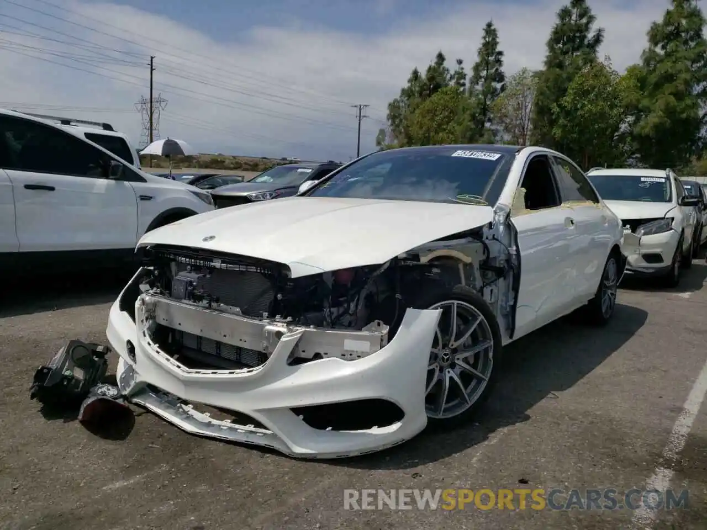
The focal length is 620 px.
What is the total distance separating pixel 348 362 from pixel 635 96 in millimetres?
34699

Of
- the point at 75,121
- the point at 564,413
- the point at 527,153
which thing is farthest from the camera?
the point at 75,121

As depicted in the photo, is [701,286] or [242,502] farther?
[701,286]

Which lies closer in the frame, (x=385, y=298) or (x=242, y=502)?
(x=242, y=502)

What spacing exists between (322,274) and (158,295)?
1.05 m

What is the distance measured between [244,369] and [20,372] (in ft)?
6.63

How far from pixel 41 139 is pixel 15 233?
96 centimetres

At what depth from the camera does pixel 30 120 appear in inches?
231

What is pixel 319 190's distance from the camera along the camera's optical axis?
15.9 feet

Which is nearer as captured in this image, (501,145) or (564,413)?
(564,413)

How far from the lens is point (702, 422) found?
12.1 feet

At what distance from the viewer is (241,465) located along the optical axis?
9.52 ft

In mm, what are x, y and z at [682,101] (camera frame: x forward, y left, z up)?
(31984, -16888, 8409)

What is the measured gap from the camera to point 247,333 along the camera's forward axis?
2994 mm

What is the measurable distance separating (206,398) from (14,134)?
4.07 m

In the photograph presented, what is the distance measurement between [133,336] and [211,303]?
544 mm

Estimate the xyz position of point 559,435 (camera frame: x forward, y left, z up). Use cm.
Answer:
(339, -112, -93)

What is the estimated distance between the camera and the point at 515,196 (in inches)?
162

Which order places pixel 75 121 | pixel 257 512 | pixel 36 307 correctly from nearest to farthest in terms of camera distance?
1. pixel 257 512
2. pixel 36 307
3. pixel 75 121

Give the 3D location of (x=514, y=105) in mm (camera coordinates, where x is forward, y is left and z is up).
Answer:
(36156, -9345, 9249)

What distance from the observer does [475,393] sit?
3.44 metres

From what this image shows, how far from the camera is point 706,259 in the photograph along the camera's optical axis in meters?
12.0

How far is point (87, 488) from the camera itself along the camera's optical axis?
106 inches
